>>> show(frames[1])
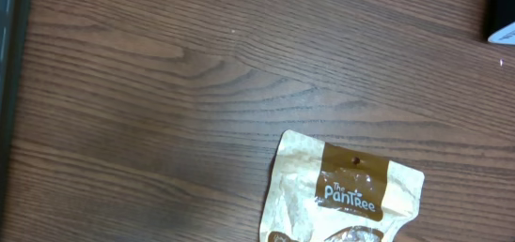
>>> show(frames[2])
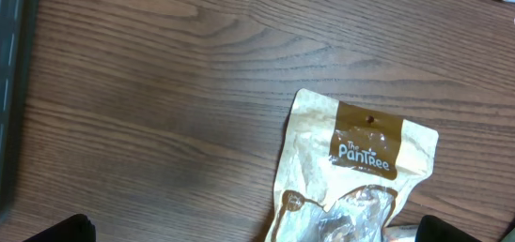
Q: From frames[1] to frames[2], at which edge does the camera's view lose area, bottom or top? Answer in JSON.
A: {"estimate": "top"}
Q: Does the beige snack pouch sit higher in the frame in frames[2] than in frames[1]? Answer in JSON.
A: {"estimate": "yes"}
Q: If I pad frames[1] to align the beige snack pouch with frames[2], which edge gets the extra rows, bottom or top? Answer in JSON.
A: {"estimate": "bottom"}
